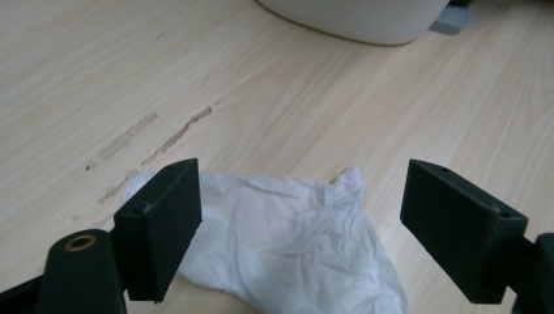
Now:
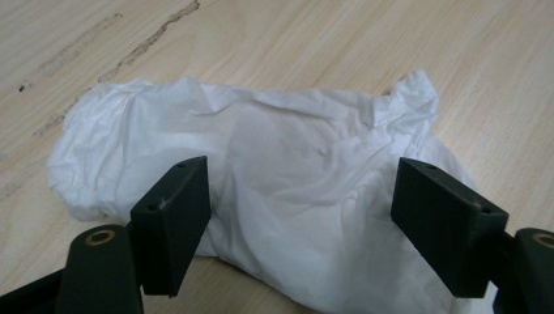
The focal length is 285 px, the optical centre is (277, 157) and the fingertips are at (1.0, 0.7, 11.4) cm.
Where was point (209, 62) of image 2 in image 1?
[218, 153]
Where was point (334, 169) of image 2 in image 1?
[298, 232]
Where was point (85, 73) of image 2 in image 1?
[132, 158]
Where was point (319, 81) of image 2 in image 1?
[291, 170]
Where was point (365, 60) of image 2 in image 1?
[321, 157]
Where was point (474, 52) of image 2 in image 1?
[392, 153]
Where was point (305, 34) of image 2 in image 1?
[283, 135]
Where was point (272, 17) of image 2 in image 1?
[261, 121]
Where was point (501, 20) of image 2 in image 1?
[411, 130]
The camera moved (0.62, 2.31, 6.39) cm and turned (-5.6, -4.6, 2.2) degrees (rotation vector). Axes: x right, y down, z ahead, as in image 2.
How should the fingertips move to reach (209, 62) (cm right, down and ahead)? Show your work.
Same point in image 1: (218, 153)
Lens distortion: small
Without the rotation = (218, 153) rotated by (5.6, 4.6, -2.2) degrees = (241, 127)
Parallax in y = 127 - 62 = 65 px
Pixels from centre = 127 - 157 = -30 px
Depth = (focal length · move down - pixels from centre · move ahead) / parallax = (285 · 2.31 - (-30) · 6.39) / 65 = (658.35 - (-191.7)) / 65 = 850.05 / 65 = 13.1 cm
Right of the camera = (x - centre x) · depth / focal length = (209 - 277) · 13.1 / 285 = -3.1 cm
Down from the camera = (y - centre y) · depth / focal length = (62 - 157) · 13.1 / 285 = -4.4 cm
Offset = (right, down, depth) - fingertips = (-3.1, -4.4, 13.1) - (1.0, 0.7, 11.4) = (-4.1, -5.1, 1.7) cm
Between the fingers? no
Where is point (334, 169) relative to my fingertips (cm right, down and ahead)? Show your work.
Same point in image 1: (298, 232)
Lens distortion: small
Without the rotation = (298, 232) rotated by (5.6, 4.6, -2.2) degrees = (323, 202)
Parallax in y = 202 - 169 = 33 px
Pixels from centre = 202 - 157 = 45 px
Depth = (focal length · move down - pixels from centre · move ahead) / parallax = (285 · 2.31 - 45 · 6.39) / 33 = (658.35 - 287.55) / 33 = 370.8 / 33 = 11.2 cm
Right of the camera = (x - centre x) · depth / focal length = (334 - 277) · 11.2 / 285 = 2.2 cm
Down from the camera = (y - centre y) · depth / focal length = (169 - 157) · 11.2 / 285 = 0.5 cm
Offset = (right, down, depth) - fingertips = (2.2, 0.5, 11.2) - (1.0, 0.7, 11.4) = (1.2, -0.2, -0.2) cm
Between the fingers? yes
